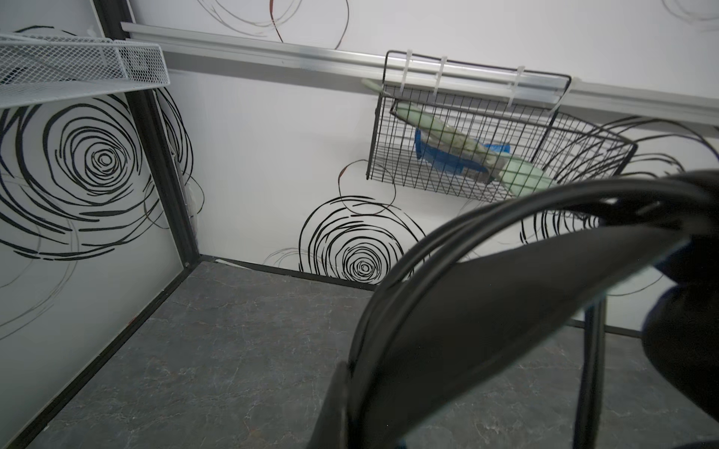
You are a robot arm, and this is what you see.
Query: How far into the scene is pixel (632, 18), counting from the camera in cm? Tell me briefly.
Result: From the viewpoint of this photo, pixel (632, 18) is 33.3 cm away.
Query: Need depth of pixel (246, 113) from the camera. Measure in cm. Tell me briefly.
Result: Looking through the camera, pixel (246, 113) is about 47.6 cm away.
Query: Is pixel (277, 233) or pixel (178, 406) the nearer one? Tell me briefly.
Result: Of the two, pixel (277, 233) and pixel (178, 406), the one nearest the camera is pixel (178, 406).
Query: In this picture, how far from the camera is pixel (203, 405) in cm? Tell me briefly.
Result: The camera sees pixel (203, 405) at a depth of 36.3 cm.
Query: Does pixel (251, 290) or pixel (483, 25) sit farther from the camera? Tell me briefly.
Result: Between pixel (251, 290) and pixel (483, 25), the one lying at greater depth is pixel (251, 290).
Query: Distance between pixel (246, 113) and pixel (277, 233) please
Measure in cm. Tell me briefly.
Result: The segment joining pixel (246, 113) and pixel (277, 233) has a length of 24.8 cm.
